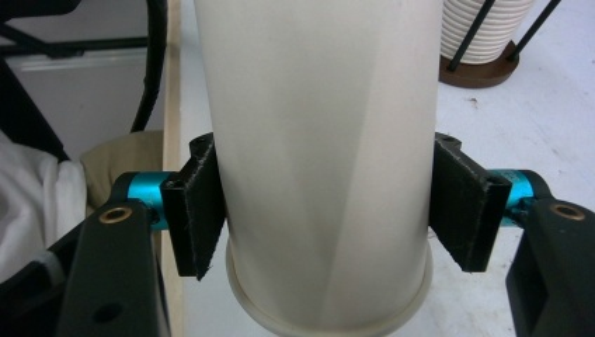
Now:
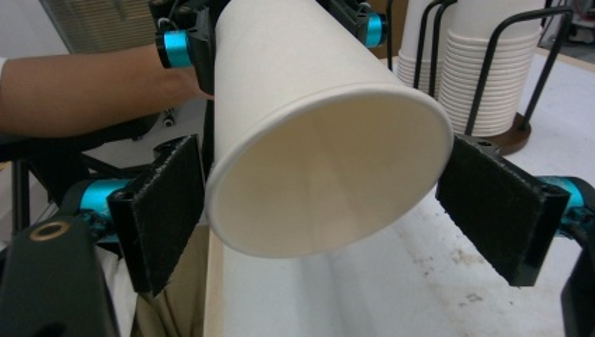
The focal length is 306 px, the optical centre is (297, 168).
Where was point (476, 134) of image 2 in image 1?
[464, 60]
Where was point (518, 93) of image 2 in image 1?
[520, 18]
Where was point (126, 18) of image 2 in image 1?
out of view
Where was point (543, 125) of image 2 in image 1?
[531, 57]
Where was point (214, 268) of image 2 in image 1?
hidden
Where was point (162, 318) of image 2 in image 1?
hidden
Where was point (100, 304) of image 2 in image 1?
on the gripper
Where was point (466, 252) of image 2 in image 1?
hidden
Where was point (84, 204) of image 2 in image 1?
on the gripper
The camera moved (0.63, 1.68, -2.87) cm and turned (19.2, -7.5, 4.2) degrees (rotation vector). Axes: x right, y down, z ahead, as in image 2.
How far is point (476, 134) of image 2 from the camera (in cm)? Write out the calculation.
Match in image 1: (464, 60)
Lens distortion: small
Corrected for the turn = (464, 60) rotated by (-19.2, 7.5, -4.2) degrees = (502, 149)
Parallax in x = 502 - 476 = 26 px
Pixels from centre = 502 - 297 = 205 px
Depth = (focal length · move right - pixels from centre · move ahead) / parallax = (306 · 0.63 - 205 · (-2.87)) / 26 = (192.78 - (-588.35)) / 26 = 781.13 / 26 = 30.0 cm
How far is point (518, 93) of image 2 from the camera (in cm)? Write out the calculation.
Match in image 1: (520, 18)
Lens distortion: small
Corrected for the turn = (520, 18) rotated by (-19.2, 7.5, -4.2) degrees = (549, 106)
Parallax in x = 549 - 518 = 31 px
Pixels from centre = 549 - 297 = 252 px
Depth = (focal length · move right - pixels from centre · move ahead) / parallax = (306 · 0.63 - 252 · (-2.87)) / 31 = (192.78 - (-723.24)) / 31 = 916.02 / 31 = 29.5 cm
